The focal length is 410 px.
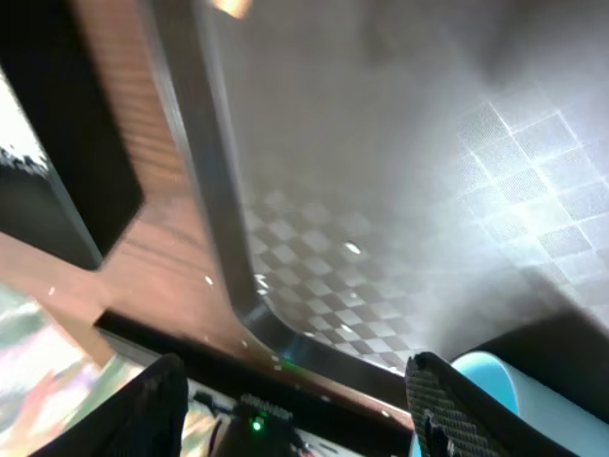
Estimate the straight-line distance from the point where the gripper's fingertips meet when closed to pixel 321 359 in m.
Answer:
0.163

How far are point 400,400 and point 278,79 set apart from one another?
0.187m

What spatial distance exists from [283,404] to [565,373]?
8.08 inches

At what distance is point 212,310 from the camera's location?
0.292m

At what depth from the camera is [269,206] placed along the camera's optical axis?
0.604 feet

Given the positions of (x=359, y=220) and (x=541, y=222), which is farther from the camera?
(x=359, y=220)

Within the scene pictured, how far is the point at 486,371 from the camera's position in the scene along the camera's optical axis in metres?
0.180

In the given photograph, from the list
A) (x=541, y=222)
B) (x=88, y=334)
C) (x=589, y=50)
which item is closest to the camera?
(x=589, y=50)

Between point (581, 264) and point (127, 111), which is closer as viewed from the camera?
point (581, 264)

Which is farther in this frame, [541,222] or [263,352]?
[263,352]

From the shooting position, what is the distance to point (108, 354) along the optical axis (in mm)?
529

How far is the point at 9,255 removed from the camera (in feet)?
1.409

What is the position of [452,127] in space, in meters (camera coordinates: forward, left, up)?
(0.123, -0.044, 0.030)

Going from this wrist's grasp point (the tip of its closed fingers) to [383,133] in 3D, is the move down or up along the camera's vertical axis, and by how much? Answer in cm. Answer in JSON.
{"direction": "up", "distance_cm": 6.5}

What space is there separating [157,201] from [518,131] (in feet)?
0.582

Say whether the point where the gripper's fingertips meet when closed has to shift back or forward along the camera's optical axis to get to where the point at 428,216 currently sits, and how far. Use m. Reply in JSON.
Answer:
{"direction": "forward", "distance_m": 0.054}

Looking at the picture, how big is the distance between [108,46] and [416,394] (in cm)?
16.7

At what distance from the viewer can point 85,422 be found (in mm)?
63

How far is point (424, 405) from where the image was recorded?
0.086 metres

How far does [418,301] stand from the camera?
0.607ft

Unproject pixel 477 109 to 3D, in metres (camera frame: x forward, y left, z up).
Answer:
(0.116, -0.048, 0.033)

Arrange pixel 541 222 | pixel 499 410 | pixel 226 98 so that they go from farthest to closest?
pixel 226 98, pixel 541 222, pixel 499 410

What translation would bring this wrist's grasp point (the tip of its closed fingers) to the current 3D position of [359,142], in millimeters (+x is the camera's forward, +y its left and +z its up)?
(46, -21, 63)

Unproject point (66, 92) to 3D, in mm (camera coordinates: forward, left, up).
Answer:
(165, 97, 55)

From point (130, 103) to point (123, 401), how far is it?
14.7 cm

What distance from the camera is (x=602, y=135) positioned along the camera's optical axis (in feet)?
0.350

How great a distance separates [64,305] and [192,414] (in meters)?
0.218
